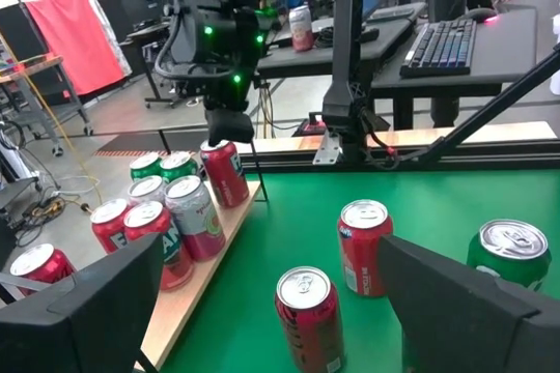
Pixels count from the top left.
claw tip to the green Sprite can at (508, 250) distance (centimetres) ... 31
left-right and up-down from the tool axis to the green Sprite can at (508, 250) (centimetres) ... 24 right and 10 down
